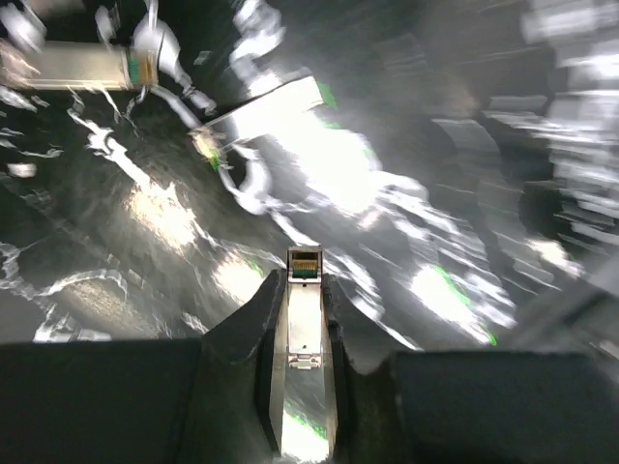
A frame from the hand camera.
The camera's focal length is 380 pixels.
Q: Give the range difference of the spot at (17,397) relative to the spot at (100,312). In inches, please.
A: -6.6 inches.
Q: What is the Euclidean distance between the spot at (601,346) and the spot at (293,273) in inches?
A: 10.6 inches.
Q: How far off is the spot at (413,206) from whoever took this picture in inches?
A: 8.3 inches.
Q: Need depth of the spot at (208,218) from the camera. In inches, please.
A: 7.5 inches.
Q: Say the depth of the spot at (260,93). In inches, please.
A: 6.8 inches.
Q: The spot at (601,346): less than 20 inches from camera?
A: Yes.
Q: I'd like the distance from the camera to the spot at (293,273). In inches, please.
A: 5.7 inches.
